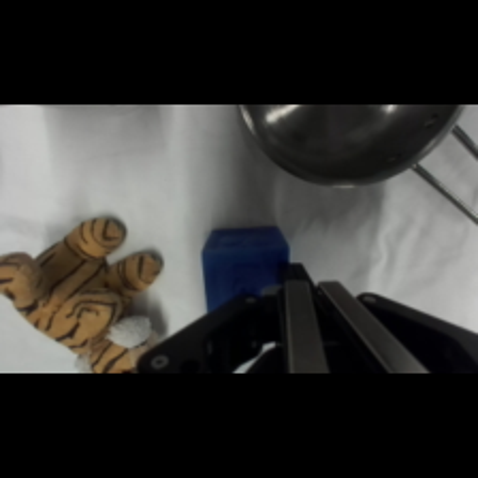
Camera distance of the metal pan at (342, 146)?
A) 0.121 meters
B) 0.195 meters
B

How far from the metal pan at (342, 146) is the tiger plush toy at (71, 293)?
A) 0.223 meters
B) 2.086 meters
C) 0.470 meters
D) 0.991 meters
A

